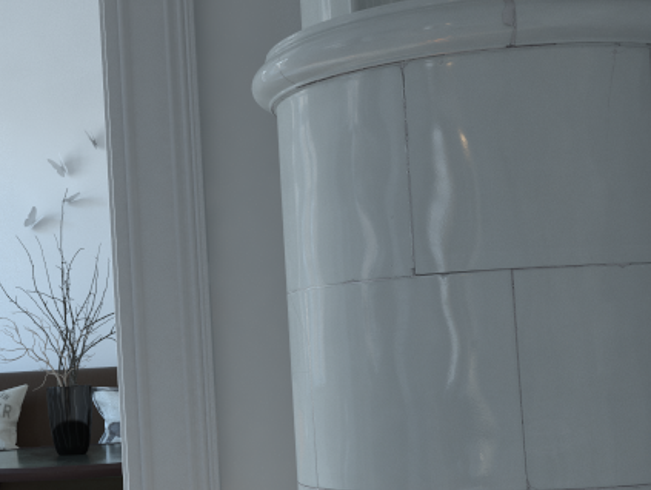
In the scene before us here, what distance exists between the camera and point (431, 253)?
2002mm

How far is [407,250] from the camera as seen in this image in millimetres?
2018

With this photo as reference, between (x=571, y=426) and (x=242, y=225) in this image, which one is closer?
(x=571, y=426)

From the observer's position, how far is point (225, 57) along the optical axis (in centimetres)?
265

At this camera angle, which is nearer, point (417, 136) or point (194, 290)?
point (417, 136)

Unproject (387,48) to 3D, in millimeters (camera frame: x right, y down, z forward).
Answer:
(86, -282, 2013)

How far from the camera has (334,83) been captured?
2.11 metres

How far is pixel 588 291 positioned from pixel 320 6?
641mm

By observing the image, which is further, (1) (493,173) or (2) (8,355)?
(2) (8,355)

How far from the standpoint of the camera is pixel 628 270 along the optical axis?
6.56 ft

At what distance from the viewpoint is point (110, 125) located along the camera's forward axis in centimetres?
259

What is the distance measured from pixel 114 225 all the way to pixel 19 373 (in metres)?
3.95

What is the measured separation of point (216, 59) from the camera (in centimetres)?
265

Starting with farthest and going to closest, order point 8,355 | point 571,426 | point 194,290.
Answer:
point 8,355 → point 194,290 → point 571,426

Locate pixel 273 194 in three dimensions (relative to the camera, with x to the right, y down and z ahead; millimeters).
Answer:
(-101, -95, 2623)

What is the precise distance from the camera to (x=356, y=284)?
2.07 m

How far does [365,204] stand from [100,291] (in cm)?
469

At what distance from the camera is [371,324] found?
6.71ft

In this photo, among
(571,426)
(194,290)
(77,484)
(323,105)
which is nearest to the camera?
(571,426)

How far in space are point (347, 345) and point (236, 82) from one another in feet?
2.48

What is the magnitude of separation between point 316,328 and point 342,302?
3.2 inches

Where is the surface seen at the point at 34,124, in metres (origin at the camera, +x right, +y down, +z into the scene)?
(-1.43, -0.60, 6.67)

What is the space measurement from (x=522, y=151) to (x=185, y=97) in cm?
82
